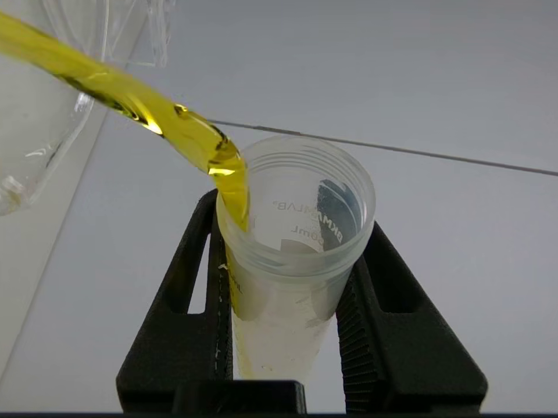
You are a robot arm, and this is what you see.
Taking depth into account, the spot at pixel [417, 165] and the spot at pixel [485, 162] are 7.1 cm apart.
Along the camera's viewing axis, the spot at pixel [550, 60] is 48.3 cm out.
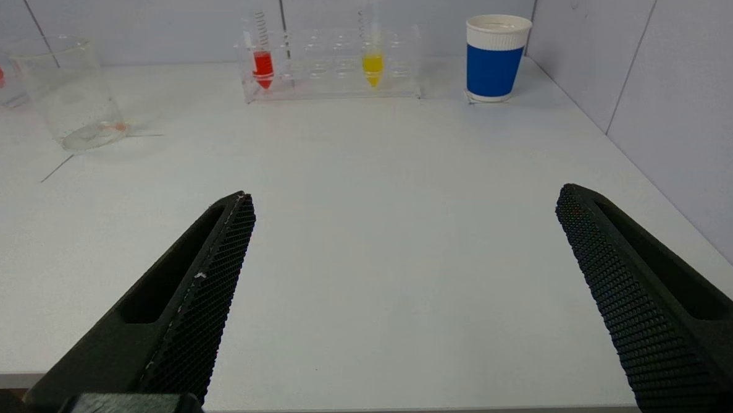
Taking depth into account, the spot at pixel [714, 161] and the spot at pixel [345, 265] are 29.0 cm apart.
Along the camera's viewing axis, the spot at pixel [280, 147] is 44.5 cm out.
